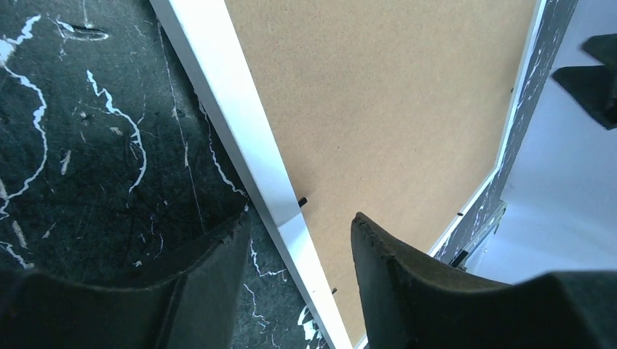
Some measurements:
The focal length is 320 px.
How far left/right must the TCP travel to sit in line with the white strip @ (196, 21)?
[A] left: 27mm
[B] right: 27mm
[A] left: 27mm
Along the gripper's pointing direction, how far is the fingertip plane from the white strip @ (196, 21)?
7mm
